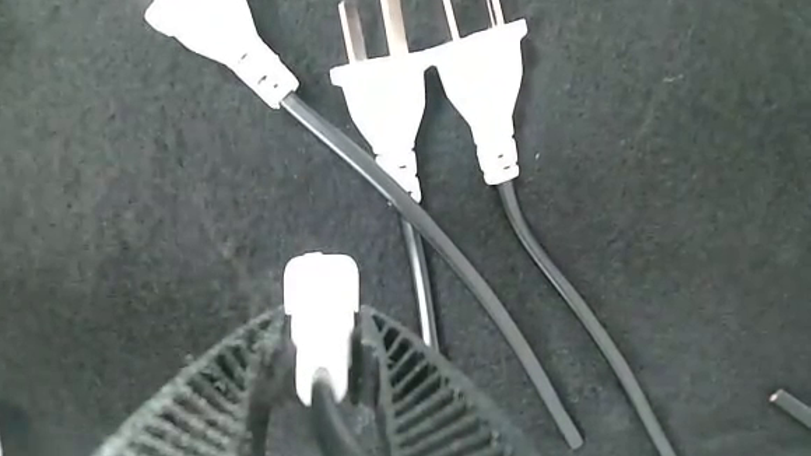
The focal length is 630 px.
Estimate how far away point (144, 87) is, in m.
0.172
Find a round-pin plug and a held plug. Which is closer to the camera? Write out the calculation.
Round-pin plug: at (204, 11), depth: about 15.7 cm
Held plug: at (320, 295), depth: about 12.5 cm
Comparison: 12.5 < 15.7
Closer: held plug
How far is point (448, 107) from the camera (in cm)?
16.8
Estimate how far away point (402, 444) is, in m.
0.094
